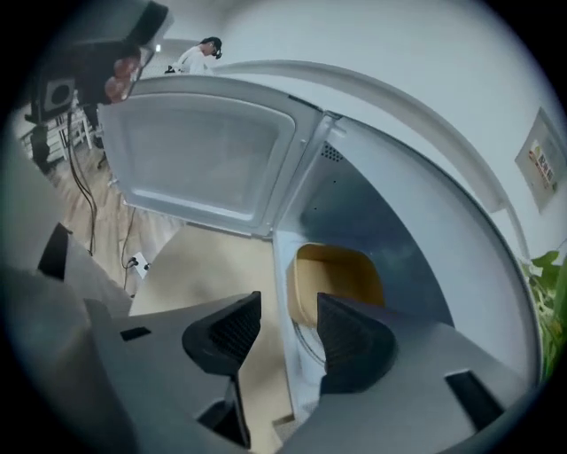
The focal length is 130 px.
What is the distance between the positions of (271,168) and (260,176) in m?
0.023

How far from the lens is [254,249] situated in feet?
0.912

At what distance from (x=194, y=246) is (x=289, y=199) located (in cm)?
20.2

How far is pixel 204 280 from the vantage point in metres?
0.202

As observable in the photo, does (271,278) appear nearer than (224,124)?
No

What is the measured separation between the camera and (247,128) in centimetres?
13.2

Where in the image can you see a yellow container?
[341, 275]

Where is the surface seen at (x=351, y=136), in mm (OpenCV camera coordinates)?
(57, -79, 96)

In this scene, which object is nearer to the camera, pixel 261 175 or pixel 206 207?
pixel 261 175

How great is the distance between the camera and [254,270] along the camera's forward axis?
0.819 feet

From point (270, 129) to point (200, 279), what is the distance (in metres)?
0.250

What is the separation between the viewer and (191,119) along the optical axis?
0.382ft

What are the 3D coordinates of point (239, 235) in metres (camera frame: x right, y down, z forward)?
(-0.100, 0.016, 0.283)

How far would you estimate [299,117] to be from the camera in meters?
0.122

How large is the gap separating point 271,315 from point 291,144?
0.855ft

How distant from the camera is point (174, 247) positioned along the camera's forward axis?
0.212 m

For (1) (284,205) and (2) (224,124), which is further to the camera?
(1) (284,205)

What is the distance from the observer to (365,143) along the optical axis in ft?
0.267
